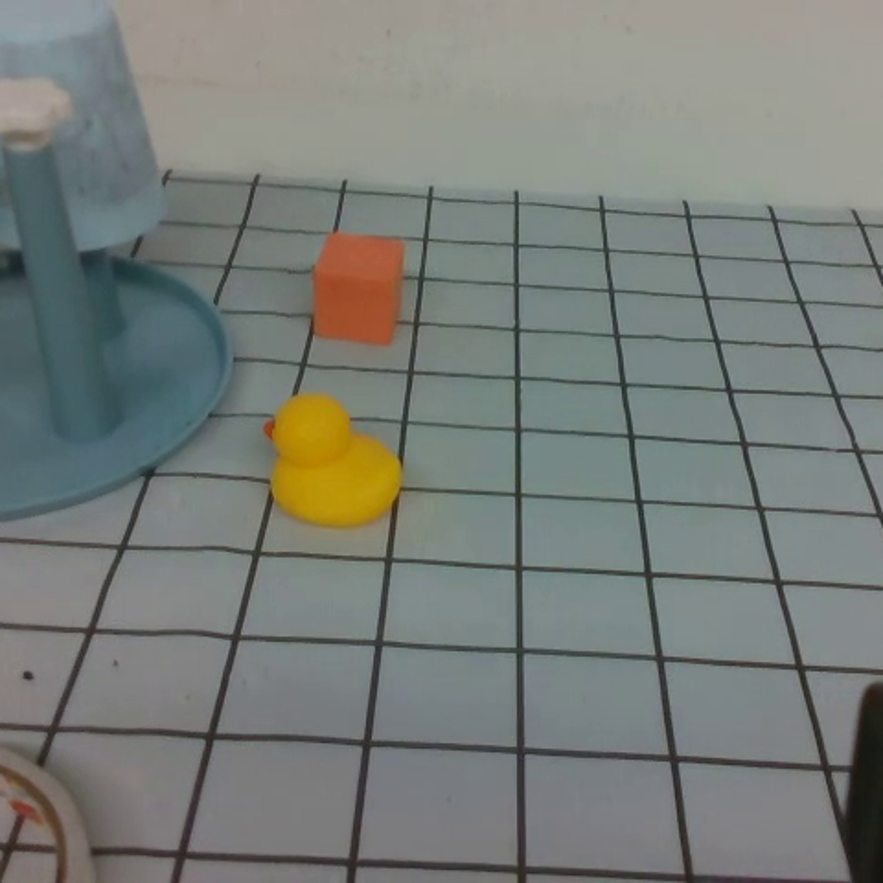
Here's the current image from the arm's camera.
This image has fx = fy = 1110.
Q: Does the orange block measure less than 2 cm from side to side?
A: no
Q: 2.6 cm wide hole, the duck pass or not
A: no
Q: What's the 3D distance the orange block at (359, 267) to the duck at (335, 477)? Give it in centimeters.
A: About 11.0 cm.
